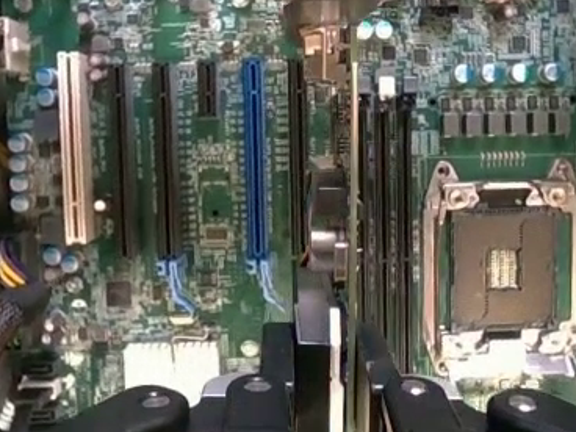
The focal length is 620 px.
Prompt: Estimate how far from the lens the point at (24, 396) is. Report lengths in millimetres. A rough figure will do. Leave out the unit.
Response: 291

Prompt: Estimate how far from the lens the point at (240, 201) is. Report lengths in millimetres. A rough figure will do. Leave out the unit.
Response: 288

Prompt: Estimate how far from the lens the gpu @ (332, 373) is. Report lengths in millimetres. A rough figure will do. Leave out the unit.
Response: 140

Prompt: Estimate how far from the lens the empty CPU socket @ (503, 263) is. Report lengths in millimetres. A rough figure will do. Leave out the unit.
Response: 293

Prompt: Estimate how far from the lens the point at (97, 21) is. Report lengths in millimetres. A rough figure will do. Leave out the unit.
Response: 277

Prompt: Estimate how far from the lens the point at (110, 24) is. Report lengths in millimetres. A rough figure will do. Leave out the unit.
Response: 277

